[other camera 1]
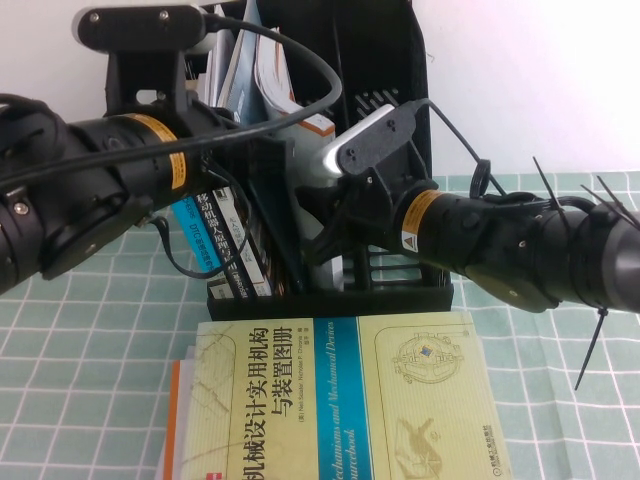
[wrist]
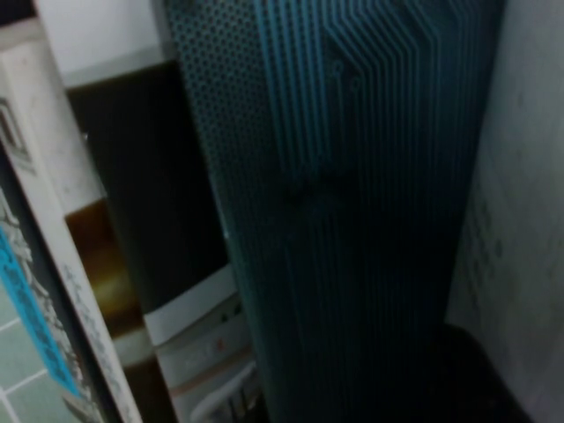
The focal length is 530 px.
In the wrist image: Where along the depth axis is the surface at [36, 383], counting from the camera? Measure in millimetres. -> 266 mm
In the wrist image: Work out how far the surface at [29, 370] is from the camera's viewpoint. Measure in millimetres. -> 271 mm
